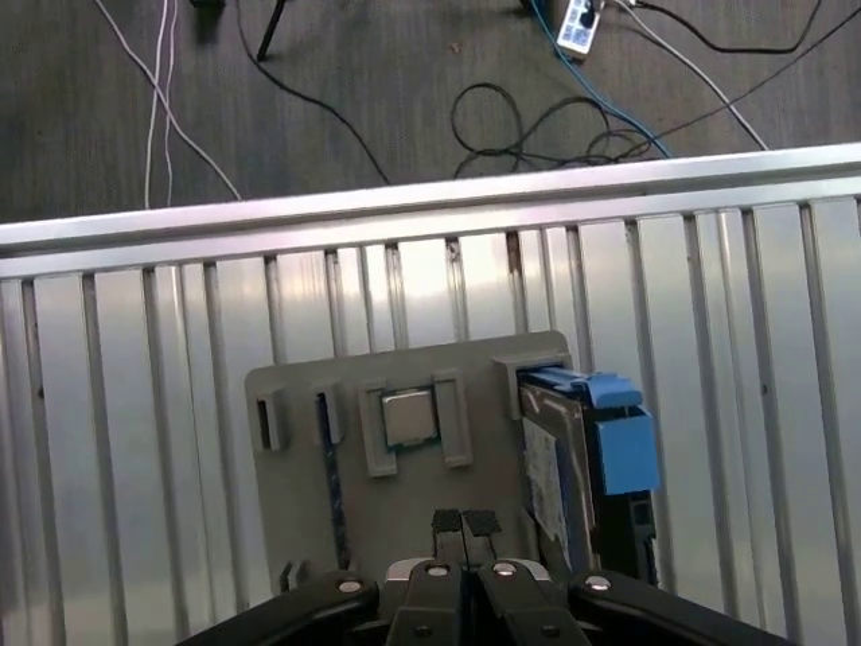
Would the chip at <406, 419> lead if the disk at <572, 464> and the chip at <406, 419> got reeled in toward the camera together?
A) no B) yes
A) no
Would the disk at <572, 464> be right of centre in a horizontally flipped copy of this image?
A) no B) yes
A) no
Would a depth camera at this viewpoint give the chip at <406, 419> a lesser depth reading than the disk at <572, 464>?
A) yes B) no
B) no
A robot computes the horizontal offset from the disk at <572, 464> to the chip at <406, 419> in image pixels, with x increasing rightward. Is that offset positive or negative?
A) negative B) positive
A) negative
